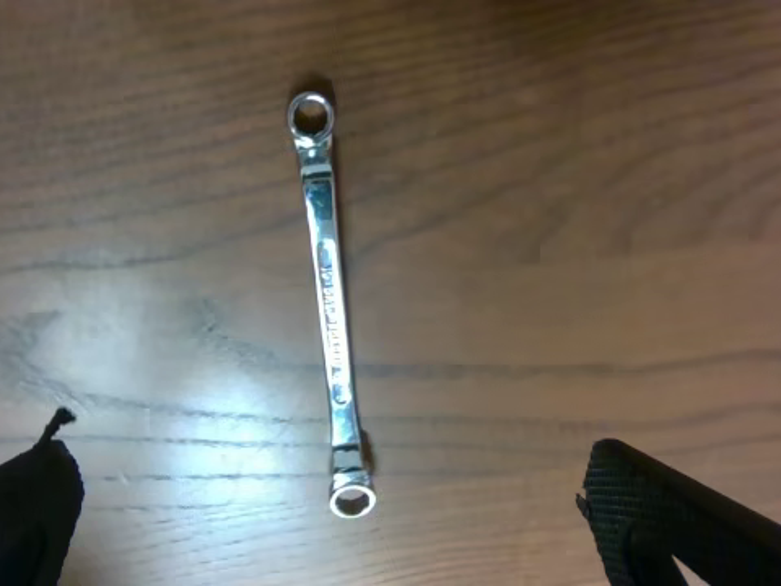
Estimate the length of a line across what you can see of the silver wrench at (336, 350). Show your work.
Actual size ≈ 16.8 cm
Edge pixels: (308, 91), (354, 517)
Size in pixels = √((354 − 308)² + (517 − 91)²) = 428 px
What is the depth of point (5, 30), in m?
0.163
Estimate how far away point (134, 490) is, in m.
0.221
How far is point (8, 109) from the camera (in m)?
0.170
